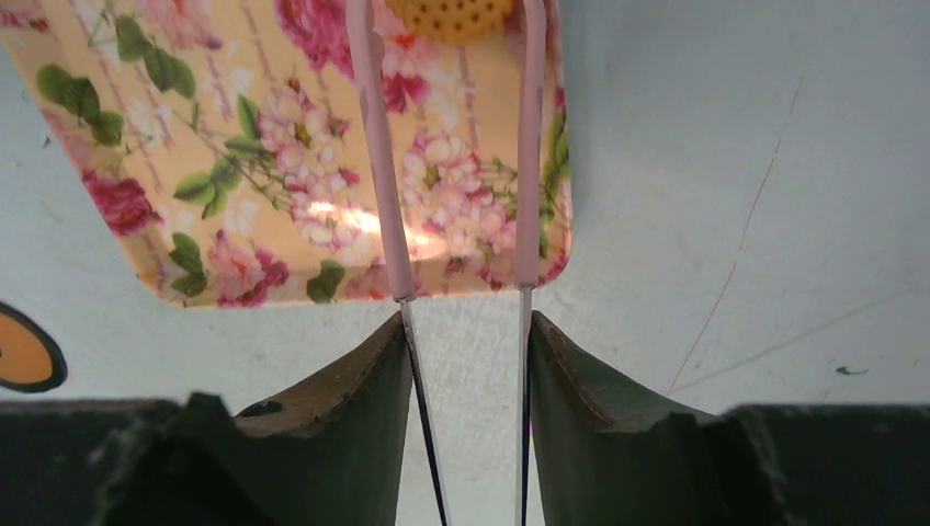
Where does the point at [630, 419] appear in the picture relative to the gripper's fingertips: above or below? Below.
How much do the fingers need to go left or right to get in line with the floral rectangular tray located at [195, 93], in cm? 11.3 cm to the left.
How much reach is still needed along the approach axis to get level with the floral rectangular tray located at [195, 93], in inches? 3.8 in.
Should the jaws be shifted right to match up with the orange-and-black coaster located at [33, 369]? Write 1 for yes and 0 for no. 0
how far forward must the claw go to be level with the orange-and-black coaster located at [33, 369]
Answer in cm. 6.3 cm.
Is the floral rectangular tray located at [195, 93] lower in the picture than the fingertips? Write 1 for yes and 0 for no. 0.
